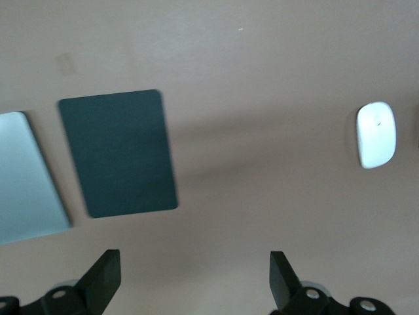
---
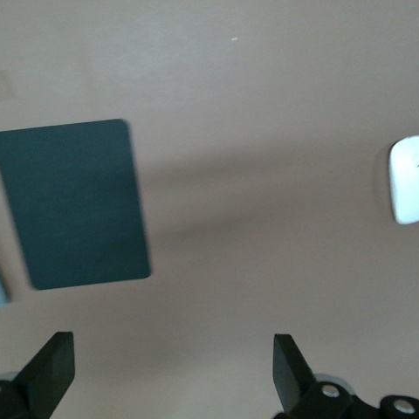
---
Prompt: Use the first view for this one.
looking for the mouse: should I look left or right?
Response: right

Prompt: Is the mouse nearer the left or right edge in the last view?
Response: right

